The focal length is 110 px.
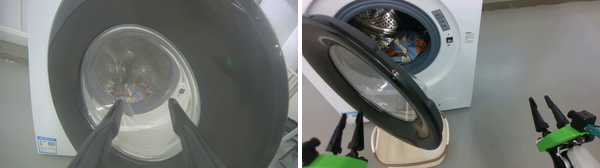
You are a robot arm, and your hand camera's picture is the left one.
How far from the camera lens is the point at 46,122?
1.250 ft

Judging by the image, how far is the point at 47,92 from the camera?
33.3 cm

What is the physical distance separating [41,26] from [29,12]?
0.123 ft

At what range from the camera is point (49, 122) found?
38.3 cm

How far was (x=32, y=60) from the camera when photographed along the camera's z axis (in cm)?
28.4

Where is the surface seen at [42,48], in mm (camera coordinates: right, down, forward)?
(-273, -84, 276)

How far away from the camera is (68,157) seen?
488 mm

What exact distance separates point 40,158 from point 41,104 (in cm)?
29.9

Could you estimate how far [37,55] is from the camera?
281 millimetres

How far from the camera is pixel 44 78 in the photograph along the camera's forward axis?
0.31m

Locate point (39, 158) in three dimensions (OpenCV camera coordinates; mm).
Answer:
(-468, 330, 445)

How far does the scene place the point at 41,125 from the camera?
38.5cm

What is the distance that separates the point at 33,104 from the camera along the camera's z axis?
13.44 inches

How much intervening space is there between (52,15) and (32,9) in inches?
1.70

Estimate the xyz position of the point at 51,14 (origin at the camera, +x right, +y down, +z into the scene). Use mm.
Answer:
(-224, -154, 244)
